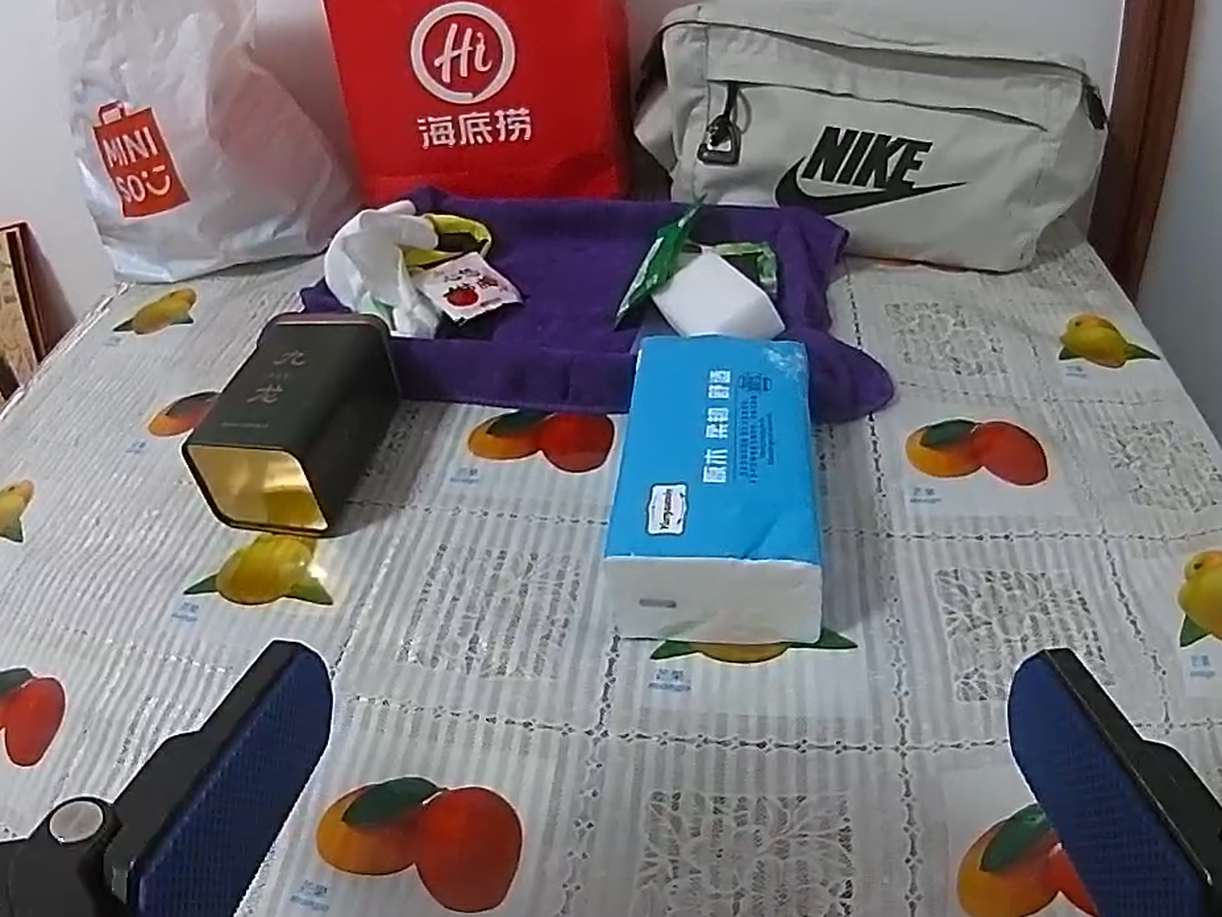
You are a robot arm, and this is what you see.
**Question:** When packing a bag, which of the white plastic bag at [204, 167] or the blue tissue pack is the less bulky item to fit in? Format: JSON
**Answer:** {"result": "the blue tissue pack"}

**Question:** Suppose a gap were cut just big enough for the white plastic bag at [204, 167] to drop through. Could the blue tissue pack be dropped through it? Format: JSON
**Answer:** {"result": "yes"}

